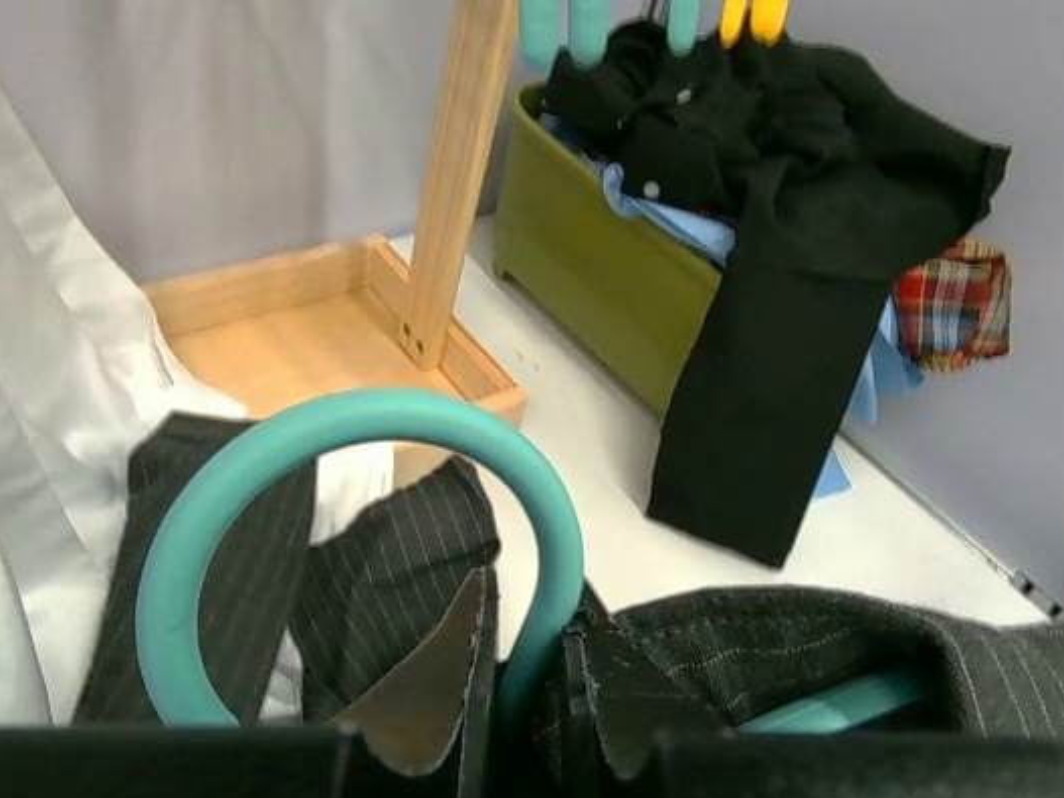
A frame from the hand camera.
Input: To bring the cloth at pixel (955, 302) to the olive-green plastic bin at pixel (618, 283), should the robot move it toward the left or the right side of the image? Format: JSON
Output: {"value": "left"}
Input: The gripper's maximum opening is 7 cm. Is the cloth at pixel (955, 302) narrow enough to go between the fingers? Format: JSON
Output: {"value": false}
